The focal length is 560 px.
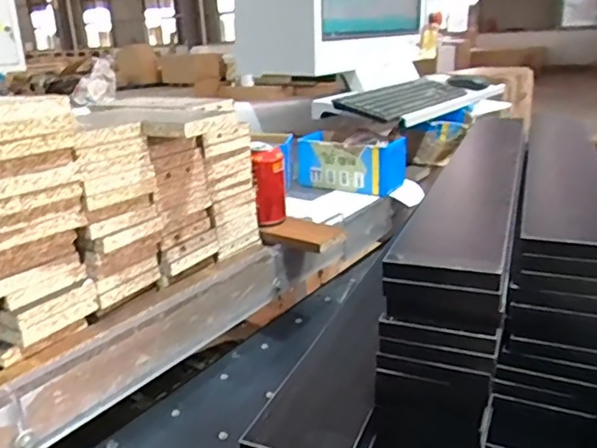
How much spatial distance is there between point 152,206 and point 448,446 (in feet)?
1.274

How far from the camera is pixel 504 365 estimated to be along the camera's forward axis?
504mm

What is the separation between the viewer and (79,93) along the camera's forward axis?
8.228 feet

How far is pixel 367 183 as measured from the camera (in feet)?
3.365

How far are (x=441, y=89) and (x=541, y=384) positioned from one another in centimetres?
83.5

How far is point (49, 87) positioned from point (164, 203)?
6.837ft

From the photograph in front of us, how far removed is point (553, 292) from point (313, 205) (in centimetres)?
58.9

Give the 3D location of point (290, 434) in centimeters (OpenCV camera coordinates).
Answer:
(-0.6, 17.3, 45.9)

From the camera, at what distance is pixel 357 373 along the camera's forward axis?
21.48 inches

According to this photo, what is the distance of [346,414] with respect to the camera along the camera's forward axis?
0.479 meters

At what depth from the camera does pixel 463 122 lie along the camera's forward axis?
1126mm

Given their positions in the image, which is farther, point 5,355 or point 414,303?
point 5,355

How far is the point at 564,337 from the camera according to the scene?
1.569ft

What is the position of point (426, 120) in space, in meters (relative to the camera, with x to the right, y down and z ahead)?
(0.248, -0.201, 1.081)

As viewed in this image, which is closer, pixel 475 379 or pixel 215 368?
pixel 475 379

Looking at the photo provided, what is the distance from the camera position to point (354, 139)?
1043 mm

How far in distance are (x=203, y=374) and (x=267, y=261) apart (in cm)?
17.0

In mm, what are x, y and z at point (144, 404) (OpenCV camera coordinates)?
(-299, 352, 1082)

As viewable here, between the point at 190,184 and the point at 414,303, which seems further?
the point at 190,184

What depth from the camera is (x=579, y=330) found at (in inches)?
18.64

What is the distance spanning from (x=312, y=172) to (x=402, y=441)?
2.173 ft

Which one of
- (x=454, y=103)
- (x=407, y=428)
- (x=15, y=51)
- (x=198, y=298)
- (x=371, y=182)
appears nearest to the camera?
(x=407, y=428)

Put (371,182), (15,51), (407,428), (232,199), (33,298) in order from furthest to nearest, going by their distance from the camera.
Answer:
(15,51)
(371,182)
(232,199)
(33,298)
(407,428)
